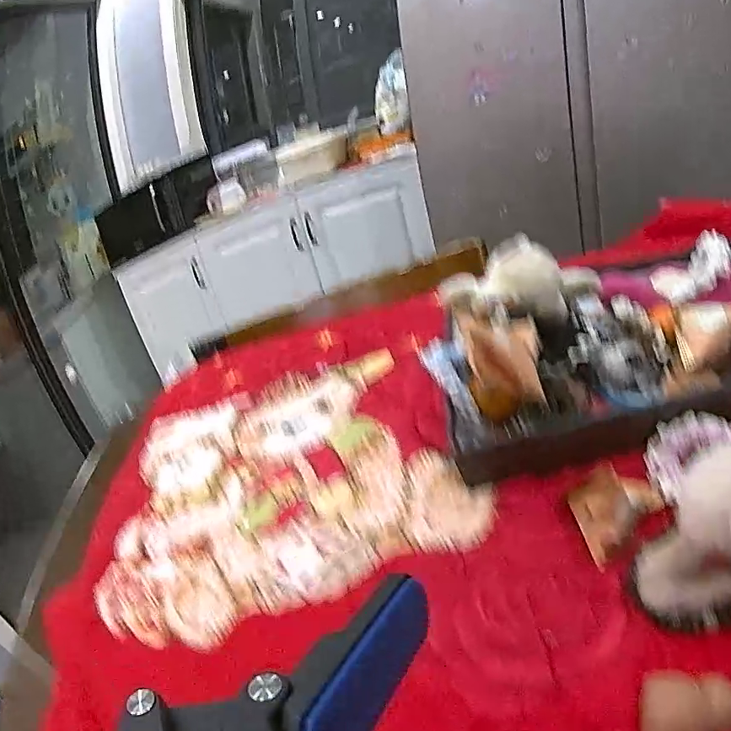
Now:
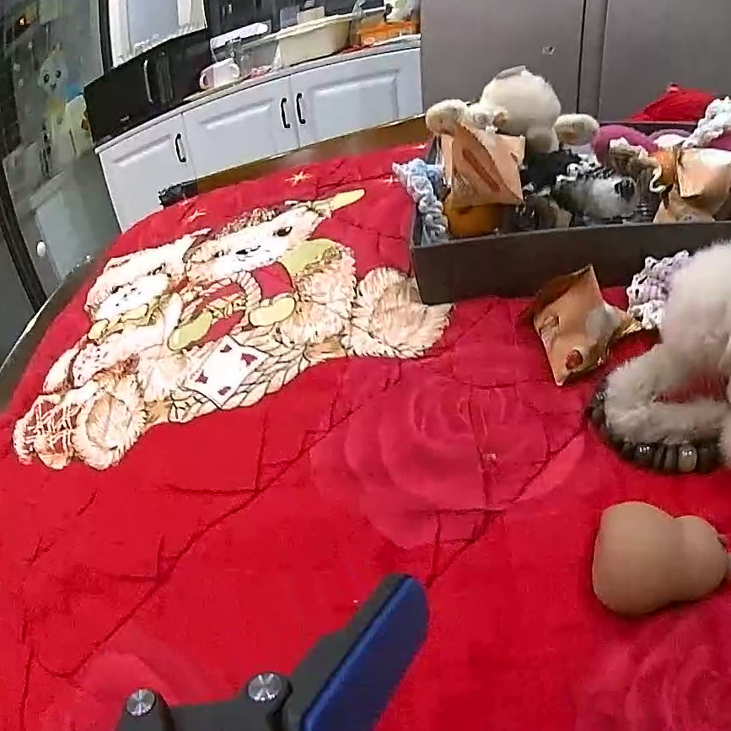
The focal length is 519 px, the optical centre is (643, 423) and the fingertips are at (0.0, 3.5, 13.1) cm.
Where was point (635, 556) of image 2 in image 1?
[672, 719]
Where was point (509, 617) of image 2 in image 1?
out of view
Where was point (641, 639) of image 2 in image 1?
out of view
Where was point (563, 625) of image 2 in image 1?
out of view
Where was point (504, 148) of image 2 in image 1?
[518, 343]
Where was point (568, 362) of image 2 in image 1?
[604, 547]
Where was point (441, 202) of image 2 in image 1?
[468, 388]
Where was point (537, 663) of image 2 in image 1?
out of view
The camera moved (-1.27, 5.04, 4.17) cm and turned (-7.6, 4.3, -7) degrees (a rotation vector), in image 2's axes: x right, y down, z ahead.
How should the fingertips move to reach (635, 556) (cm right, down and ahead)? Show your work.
Same point in image 1: (672, 719)
Lens distortion: too large to triangulate
Depth ≈ 14.4 cm
Right of the camera = (x − centre x) × depth / focal length = (635 − 643) × 14.4 / 519 = -0.2 cm
Down from the camera = (y − centre y) × depth / focal length = (556 − 423) × 14.4 / 519 = 3.7 cm
From the fingertips = (right, down, depth) − fingertips = (-0.2, 3.7, 14.4) − (0.0, 3.5, 13.1) = (-0.2, 0.2, 1.3) cm
Between the fingers? maybe
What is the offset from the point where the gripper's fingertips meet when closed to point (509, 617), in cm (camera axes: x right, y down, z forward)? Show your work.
Same point in image 1: out of view, so can't triangulate
Depth ≈ 15.0 cm
Right of the camera ≈ -4.2 cm
Down from the camera ≈ 6.0 cm
From the fingertips = (right, down, depth) − fingertips = (-4.2, 6.0, 15.0) − (0.0, 3.5, 13.1) = (-4.2, 2.5, 1.9) cm
Between the fingers? no
